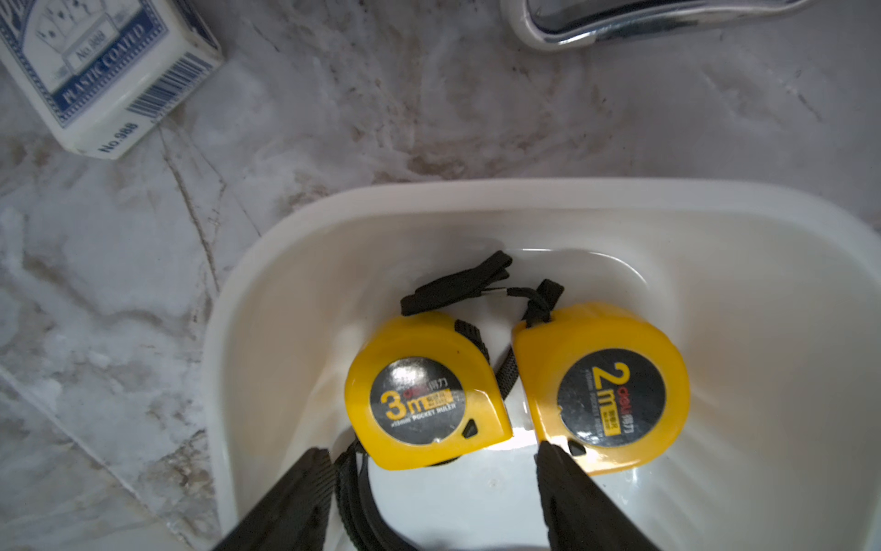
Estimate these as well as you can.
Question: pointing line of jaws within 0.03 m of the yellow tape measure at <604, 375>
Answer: No.

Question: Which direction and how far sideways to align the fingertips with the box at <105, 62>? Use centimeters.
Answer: left: 11.4

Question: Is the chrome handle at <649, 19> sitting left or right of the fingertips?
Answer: right

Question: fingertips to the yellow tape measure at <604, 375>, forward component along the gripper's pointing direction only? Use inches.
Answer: 0.8

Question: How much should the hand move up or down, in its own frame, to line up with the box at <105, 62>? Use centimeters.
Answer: up: 10.5

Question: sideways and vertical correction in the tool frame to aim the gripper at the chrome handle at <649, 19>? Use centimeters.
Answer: right: 7.1; up: 11.6

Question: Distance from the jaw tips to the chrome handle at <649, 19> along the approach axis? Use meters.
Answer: 0.067

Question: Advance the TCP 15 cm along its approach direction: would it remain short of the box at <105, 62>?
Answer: No.

